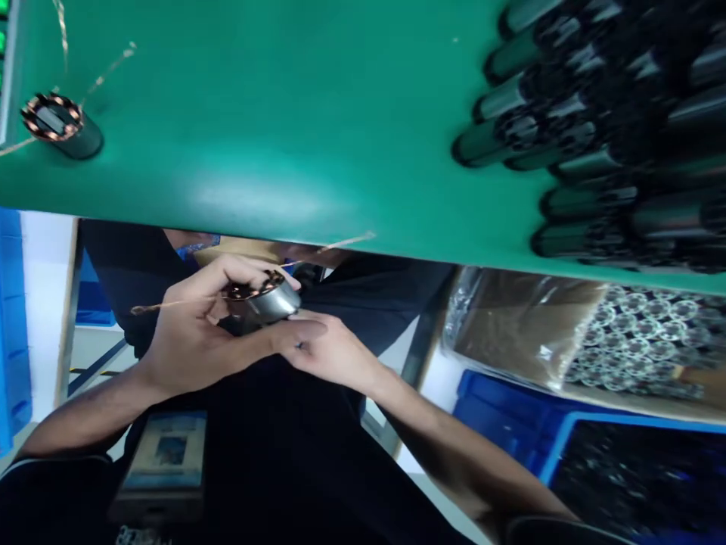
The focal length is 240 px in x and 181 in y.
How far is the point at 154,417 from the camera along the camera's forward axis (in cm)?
19.2

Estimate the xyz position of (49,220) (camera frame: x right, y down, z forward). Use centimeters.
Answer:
(-49.7, -12.9, 22.5)

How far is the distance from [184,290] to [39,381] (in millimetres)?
549

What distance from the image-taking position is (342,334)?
30.7cm

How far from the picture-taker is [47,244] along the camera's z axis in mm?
227

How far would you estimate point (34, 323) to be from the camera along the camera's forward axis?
222mm

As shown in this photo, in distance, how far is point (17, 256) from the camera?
18.5 cm

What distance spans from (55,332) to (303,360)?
0.464 meters

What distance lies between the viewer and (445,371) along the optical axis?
2.204 feet

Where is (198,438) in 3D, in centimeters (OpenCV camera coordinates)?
(-14.1, 21.9, 19.2)

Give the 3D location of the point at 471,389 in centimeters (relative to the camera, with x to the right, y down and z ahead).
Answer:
(19.6, 32.2, 68.3)

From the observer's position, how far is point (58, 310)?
241 millimetres

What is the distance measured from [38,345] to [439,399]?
33.36 inches

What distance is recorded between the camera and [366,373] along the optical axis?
0.967ft

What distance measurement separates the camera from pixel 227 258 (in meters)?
0.134
